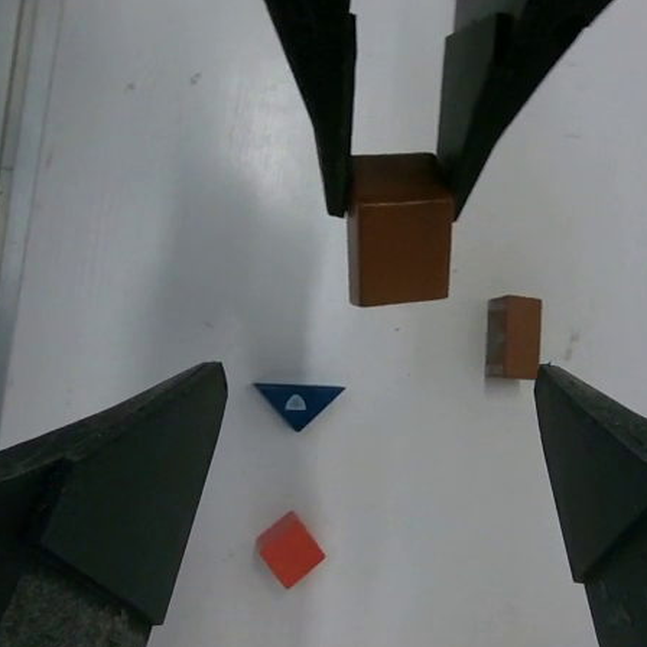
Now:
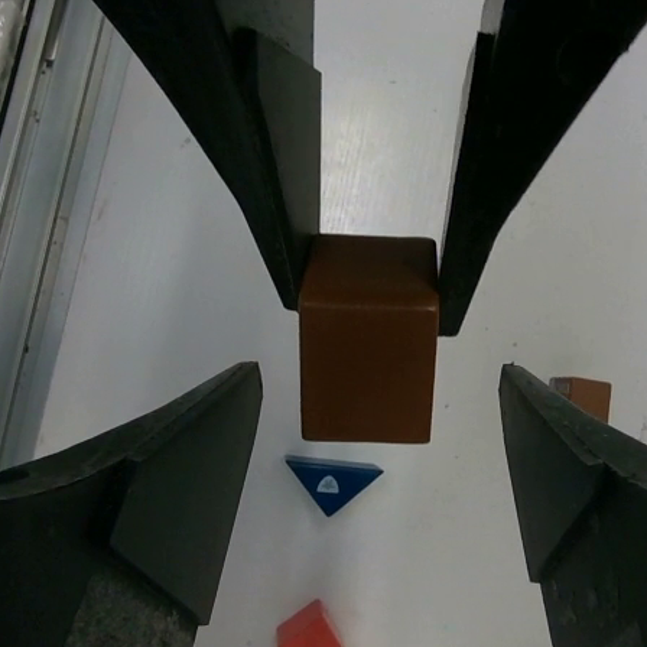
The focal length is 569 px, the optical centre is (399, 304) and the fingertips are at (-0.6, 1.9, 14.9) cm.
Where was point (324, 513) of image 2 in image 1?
[293, 429]
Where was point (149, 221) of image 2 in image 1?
[99, 166]
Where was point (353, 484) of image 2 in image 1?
[318, 401]
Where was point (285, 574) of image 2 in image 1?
[259, 488]
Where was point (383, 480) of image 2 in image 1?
[346, 395]
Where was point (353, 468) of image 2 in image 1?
[317, 387]
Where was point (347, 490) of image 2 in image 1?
[313, 407]
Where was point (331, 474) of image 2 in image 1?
[298, 393]
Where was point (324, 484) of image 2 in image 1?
[291, 403]
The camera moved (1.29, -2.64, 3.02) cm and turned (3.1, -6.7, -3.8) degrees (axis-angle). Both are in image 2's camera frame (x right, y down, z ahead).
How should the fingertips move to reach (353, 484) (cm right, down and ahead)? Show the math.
Same point in image 1: (318, 401)
Lens distortion: small
With the camera's turn undone = (318, 401) rotated by (-3.1, 6.7, 3.8) degrees = (377, 428)
Parallax in y = 428 − 484 = -56 px
Pixels from centre = 428 − 304 = 124 px
Depth = (focal length × move down − pixels from centre × move ahead) ÷ parallax = (569 × (-2.64) − 124 × 3.02) ÷ (-56) = (-1502.16 − 374.48) ÷ (-56) = -1876.64 ÷ (-56) = 33.5 cm
Right of the camera = (x − centre x) × depth ÷ focal length = (353 − 399) × 33.5 ÷ 569 = -2.7 cm
Down from the camera = (y − centre y) × depth ÷ focal length = (484 − 304) × 33.5 ÷ 569 = 10.6 cm
From the fingertips = (right, down, depth) − fingertips = (-2.7, 10.6, 33.5) − (-0.6, 1.9, 14.9) = (-2.1, 8.7, 18.6) cm
Would closing now pinch that exact spot? no
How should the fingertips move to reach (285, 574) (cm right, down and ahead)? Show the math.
Same point in image 1: (259, 488)
Lens distortion: small
With the camera's turn undone = (259, 488) rotated by (-3.1, 6.7, 3.8) degrees = (313, 510)
Parallax in y = 510 − 574 = -64 px
Pixels from centre = 510 − 304 = 206 px
Depth = (focal length × move down − pixels from centre × move ahead) ÷ parallax = (569 × (-2.64) − 206 × 3.02) ÷ (-64) = (-1502.16 − 622.12) ÷ (-64) = -2124.28 ÷ (-64) = 33.2 cm
Right of the camera = (x − centre x) × depth ÷ focal length = (285 − 399) × 33.2 ÷ 569 = -6.7 cm
Down from the camera = (y − centre y) × depth ÷ focal length = (574 − 304) × 33.2 ÷ 569 = 15.8 cm
From the fingertips = (right, down, depth) − fingertips = (-6.7, 15.8, 33.2) − (-0.6, 1.9, 14.9) = (-6.1, 13.9, 18.3) cm
Would closing now pinch that exact spot? no
